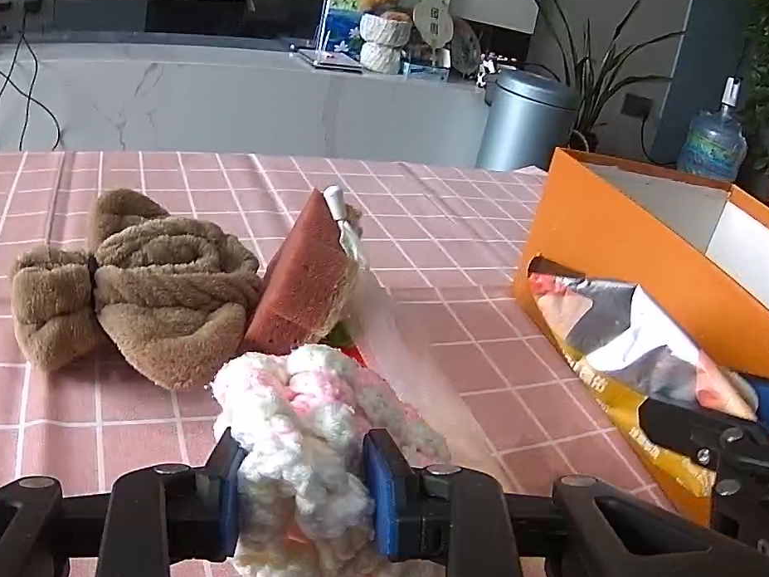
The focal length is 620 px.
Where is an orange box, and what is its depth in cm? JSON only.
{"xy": [658, 227], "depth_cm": 29.7}
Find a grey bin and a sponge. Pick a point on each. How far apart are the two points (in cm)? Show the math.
Grey bin: pixel (533, 110), depth ≈ 151.9 cm
Sponge: pixel (312, 276), depth ≈ 27.9 cm
Gap in the image plane ≈ 76.0 cm
Depth gap = 151.9 - 27.9 = 124.0 cm
Distance = sqrt(gap in the image plane^2 + depth gap^2) = sqrt(76.0^2 + 124.0^2) = 145.4 cm
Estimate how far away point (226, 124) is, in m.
1.54
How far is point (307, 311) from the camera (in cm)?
27.3
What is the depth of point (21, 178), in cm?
49.5
